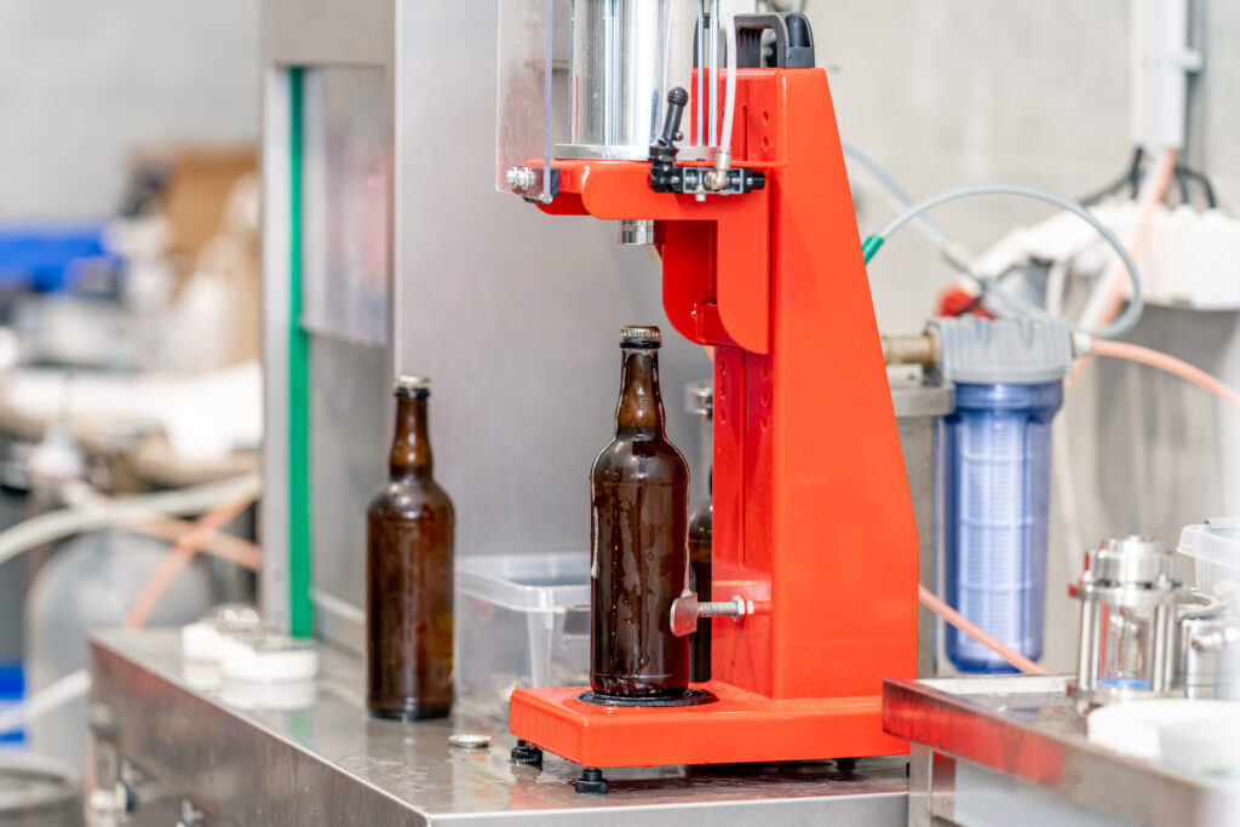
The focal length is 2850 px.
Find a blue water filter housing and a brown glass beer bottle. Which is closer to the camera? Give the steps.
Blue water filter housing: pixel (998, 476), depth ≈ 241.2 cm
Brown glass beer bottle: pixel (637, 538), depth ≈ 214.4 cm
Depths: 214.4 < 241.2
Closer: brown glass beer bottle
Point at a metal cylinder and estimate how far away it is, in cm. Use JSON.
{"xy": [1127, 622], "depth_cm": 194.9}
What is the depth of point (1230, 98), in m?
2.595
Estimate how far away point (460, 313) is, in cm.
249.5
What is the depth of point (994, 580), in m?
2.405
